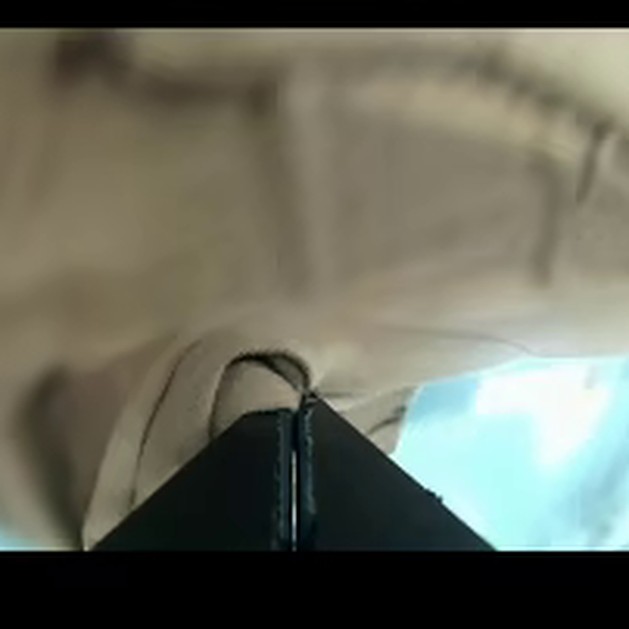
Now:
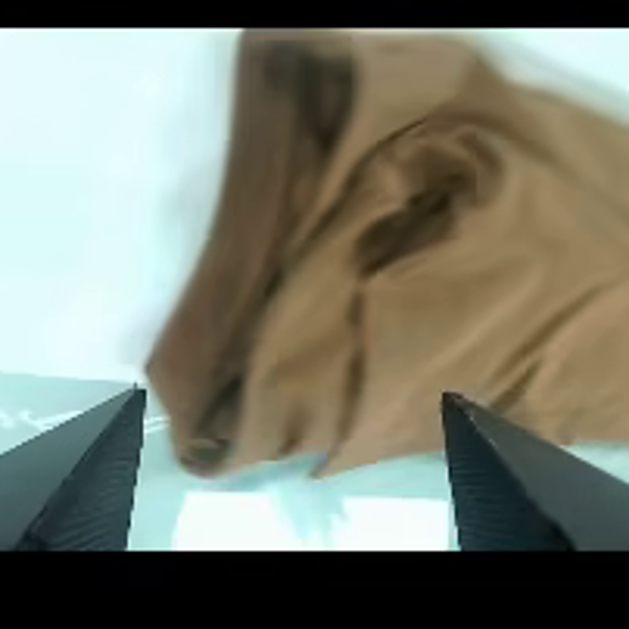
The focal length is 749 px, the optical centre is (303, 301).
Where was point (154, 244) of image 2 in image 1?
out of view
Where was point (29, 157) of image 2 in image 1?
out of view
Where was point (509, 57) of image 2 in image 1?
out of view
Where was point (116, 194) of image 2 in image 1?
out of view
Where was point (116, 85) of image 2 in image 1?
out of view
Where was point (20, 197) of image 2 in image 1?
out of view
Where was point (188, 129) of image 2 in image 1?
out of view
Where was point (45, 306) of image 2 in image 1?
out of view
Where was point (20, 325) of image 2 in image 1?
out of view
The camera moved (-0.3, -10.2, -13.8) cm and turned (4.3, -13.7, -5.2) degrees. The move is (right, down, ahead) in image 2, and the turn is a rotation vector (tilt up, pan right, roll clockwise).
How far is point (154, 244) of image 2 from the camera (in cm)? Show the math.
In image 1: out of view, so can't triangulate
Estimated depth ≈ 28.1 cm
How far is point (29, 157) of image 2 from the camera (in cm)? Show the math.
In image 1: out of view, so can't triangulate
Estimated depth ≈ 25.0 cm
